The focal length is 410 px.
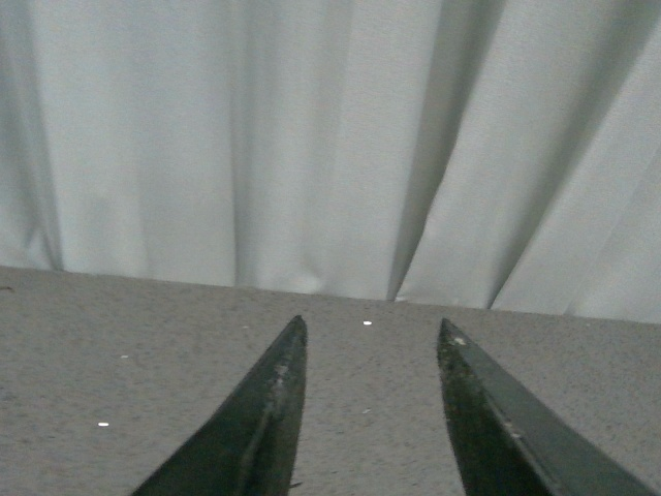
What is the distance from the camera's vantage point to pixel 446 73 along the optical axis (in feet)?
1.268

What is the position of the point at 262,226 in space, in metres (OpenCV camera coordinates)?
(-0.076, -0.031, 0.466)

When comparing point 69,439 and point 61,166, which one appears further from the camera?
point 61,166

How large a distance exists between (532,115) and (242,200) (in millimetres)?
305

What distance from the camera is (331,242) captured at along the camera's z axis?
470 mm

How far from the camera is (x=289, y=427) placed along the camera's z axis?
78mm

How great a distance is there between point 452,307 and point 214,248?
30.0 cm

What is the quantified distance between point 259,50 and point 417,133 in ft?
0.551

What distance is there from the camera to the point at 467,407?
80 millimetres

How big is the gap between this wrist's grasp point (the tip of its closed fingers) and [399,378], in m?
0.334

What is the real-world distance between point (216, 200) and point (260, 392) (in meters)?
0.391

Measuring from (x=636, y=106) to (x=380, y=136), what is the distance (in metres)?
0.231

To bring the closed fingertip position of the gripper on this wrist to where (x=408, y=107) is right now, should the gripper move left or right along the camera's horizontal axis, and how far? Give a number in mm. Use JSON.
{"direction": "right", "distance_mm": 63}

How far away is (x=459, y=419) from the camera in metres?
0.083

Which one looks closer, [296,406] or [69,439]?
[296,406]

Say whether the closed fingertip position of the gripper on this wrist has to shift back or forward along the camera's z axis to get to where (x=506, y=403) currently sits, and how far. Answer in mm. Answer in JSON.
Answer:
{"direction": "back", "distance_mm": 32}

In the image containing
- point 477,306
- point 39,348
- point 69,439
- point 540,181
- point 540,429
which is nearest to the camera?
point 540,429

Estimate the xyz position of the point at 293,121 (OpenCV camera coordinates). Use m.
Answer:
(-0.035, -0.130, 0.402)

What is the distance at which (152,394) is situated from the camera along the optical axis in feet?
1.197

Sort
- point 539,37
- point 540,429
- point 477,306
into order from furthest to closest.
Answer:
1. point 477,306
2. point 539,37
3. point 540,429

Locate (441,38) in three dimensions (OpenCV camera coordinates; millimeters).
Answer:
(101, -195, 370)

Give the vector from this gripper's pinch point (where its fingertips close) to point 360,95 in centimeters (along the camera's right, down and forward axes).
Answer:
(1.8, -16.5, 27.8)

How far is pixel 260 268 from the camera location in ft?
1.628

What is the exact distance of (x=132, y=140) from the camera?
40.4 centimetres

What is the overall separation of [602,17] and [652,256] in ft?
0.928

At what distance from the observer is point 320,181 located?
431 millimetres
